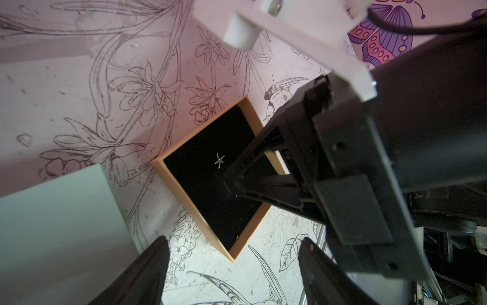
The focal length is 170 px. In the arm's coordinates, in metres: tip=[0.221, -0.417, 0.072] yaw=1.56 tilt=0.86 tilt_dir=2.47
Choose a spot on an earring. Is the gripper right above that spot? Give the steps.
Earring: pixel (220, 160)
Spot straight below the gripper: (202, 229)
Offset right in the picture ≈ 0.016 m
Offset up in the picture ≈ 0.050 m
Picture right, in the arm's axes = (cos(yaw), sin(yaw)) = (cos(1.56), sin(1.56)) = (0.011, 1.000)
Picture up, in the arm's axes = (-sin(yaw), cos(yaw)) = (-1.000, 0.011)
Move = offset right × picture right + offset up × picture up = 0.016 × (0.011, 1.000) + 0.050 × (-1.000, 0.011) = (-0.050, 0.017) m
Goal = tip + move = (0.221, -0.417) + (-0.050, 0.017) = (0.171, -0.400) m
Length of the move = √((-0.050)² + 0.017²) = 0.053 m
Lined up (within 0.02 m)? 0.053 ≥ 0.02, so no
